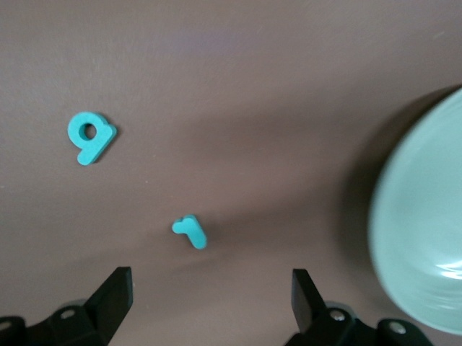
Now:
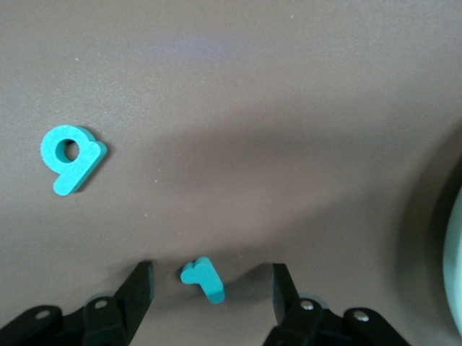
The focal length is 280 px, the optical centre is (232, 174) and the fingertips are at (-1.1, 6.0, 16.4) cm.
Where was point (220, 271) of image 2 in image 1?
[203, 225]
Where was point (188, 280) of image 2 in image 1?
[177, 230]
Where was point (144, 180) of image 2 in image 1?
[144, 155]
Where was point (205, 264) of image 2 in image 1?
[191, 220]
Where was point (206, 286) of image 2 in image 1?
[192, 236]
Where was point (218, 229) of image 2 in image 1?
[202, 193]
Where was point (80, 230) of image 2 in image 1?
[97, 191]
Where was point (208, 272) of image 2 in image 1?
[193, 224]
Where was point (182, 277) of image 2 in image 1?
[173, 227]
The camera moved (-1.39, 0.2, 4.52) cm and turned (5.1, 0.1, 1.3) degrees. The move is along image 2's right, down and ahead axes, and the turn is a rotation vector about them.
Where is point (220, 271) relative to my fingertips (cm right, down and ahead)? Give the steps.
Match in image 1: (203, 225)
Lens distortion: small
With the camera's turn undone = (203, 225) rotated by (-5.1, -0.1, -1.3) degrees = (203, 252)
Shift in y = 252 − 271 = -19 px
Pixels from centre = 252 − 174 = 78 px
Depth = (focal length × move down − pixels from centre × move ahead) ÷ shift = (280 × 0.2 − 78 × 4.52) ÷ (-19) = (56 − 352.56) ÷ (-19) = -296.56 ÷ (-19) = 15.6 cm
Right of the camera = (x − centre x) × depth ÷ focal length = (220 − 232) × 15.6 ÷ 280 = -0.7 cm
Down from the camera = (y − centre y) × depth ÷ focal length = (271 − 174) × 15.6 ÷ 280 = 5.4 cm
From the fingertips = (right, down, depth) − fingertips = (-0.7, 5.4, 15.6) − (-1.1, 6.0, 16.4) = (0.4, -0.6, -0.8) cm
If I closed now, would that point be between the fingertips? yes
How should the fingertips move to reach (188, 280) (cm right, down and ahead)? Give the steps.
Match in image 1: (177, 230)
Lens distortion: small
With the camera's turn undone = (177, 230) rotated by (-5.1, -0.1, -1.3) degrees = (177, 258)
Shift in y = 258 − 280 = -22 px
Pixels from centre = 258 − 174 = 84 px
Depth = (focal length × move down − pixels from centre × move ahead) ÷ shift = (280 × 0.2 − 84 × 4.52) ÷ (-22) = (56 − 379.68) ÷ (-22) = -323.68 ÷ (-22) = 14.7 cm
Right of the camera = (x − centre x) × depth ÷ focal length = (188 − 232) × 14.7 ÷ 280 = -2.3 cm
Down from the camera = (y − centre y) × depth ÷ focal length = (280 − 174) × 14.7 ÷ 280 = 5.6 cm
From the fingertips = (right, down, depth) − fingertips = (-2.3, 5.6, 14.7) − (-1.1, 6.0, 16.4) = (-1.2, -0.4, -1.7) cm
If I closed now, would that point be between the fingertips? yes
